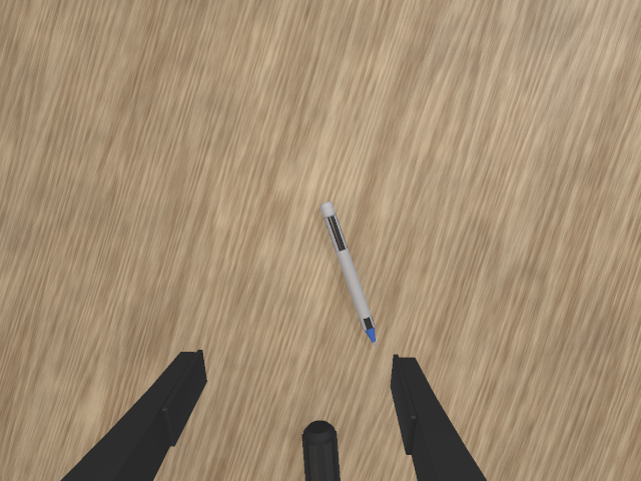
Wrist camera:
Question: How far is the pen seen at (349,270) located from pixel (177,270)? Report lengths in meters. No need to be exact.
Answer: 0.13

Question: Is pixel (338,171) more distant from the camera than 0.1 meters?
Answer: yep

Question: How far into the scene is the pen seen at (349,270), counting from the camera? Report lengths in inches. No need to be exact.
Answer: 8

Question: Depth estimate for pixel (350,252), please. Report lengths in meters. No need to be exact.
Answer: 0.22

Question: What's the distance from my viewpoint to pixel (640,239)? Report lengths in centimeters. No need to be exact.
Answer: 20

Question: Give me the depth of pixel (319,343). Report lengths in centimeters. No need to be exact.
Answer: 22

